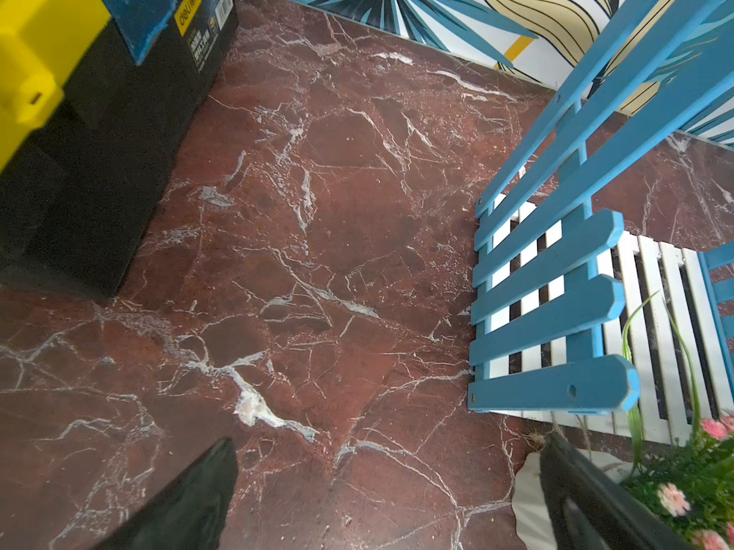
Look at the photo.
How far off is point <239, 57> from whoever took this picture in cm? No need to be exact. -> Looks like 36 centimeters.
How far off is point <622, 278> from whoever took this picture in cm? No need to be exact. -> Looks like 32 centimeters.
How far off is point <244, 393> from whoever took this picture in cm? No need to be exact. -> Looks like 25 centimeters.
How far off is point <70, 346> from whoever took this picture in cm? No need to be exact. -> Looks like 25 centimeters.
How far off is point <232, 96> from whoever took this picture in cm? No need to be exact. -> Looks like 34 centimeters.
